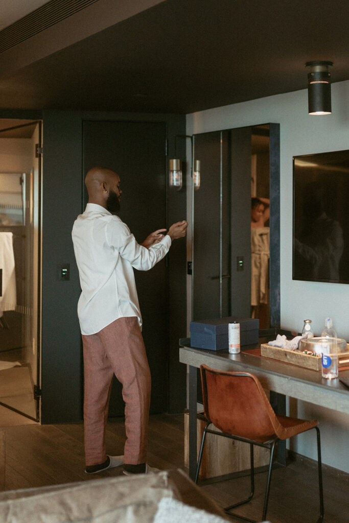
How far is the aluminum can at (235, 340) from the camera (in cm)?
304.3
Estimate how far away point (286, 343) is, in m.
2.914
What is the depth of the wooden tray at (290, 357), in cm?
280.7
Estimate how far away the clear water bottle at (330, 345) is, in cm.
271.1
